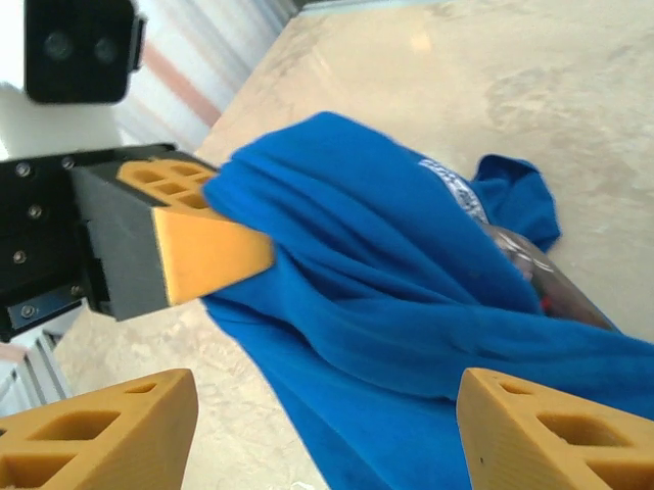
In the actual world, the shirt at (409, 307) is how far from the spot at pixel (55, 156) (millimeters)?
=> Approx. 135 mm.
Please determine how far apart the spot at pixel (535, 346) and the spot at pixel (104, 52) are. Measure in millimeters.
=> Approx. 185 mm.
Which has the larger depth value, the shirt at (409, 307) or the spot at pixel (179, 138)?
=> The spot at pixel (179, 138).
How far is the spot at pixel (600, 190) from the spot at pixel (179, 138) (millimeters)?
=> Approx. 653 mm.
How far is the spot at pixel (55, 156) from me, looking through this camera (millimeters)?
=> Approx. 144 mm.
Is the spot at pixel (600, 190) farther from the camera than the spot at pixel (120, 34), or is it the other way around?
=> The spot at pixel (600, 190).
Need to know the nearer one: the spot at pixel (535, 346) or the spot at pixel (102, 115).
=> The spot at pixel (535, 346).
